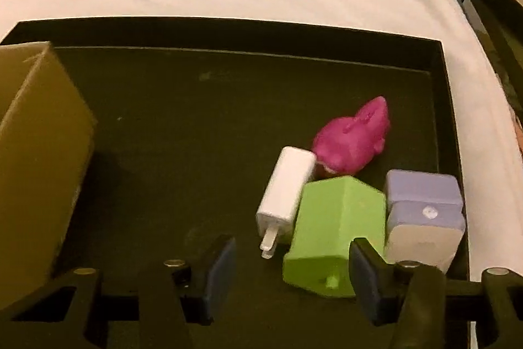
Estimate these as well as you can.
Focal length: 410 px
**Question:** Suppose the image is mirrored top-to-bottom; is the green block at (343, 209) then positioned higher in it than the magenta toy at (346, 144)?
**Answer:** yes

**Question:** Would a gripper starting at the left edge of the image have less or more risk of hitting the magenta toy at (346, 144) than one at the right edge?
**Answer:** less

